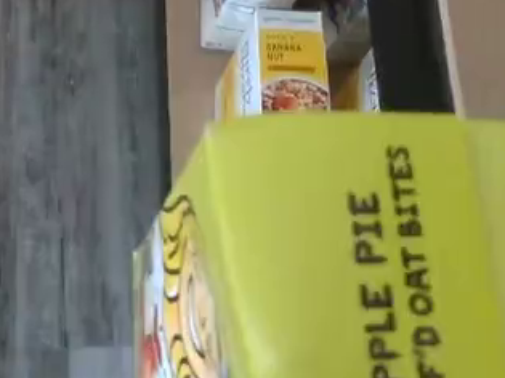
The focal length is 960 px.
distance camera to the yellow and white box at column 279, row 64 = 807 mm
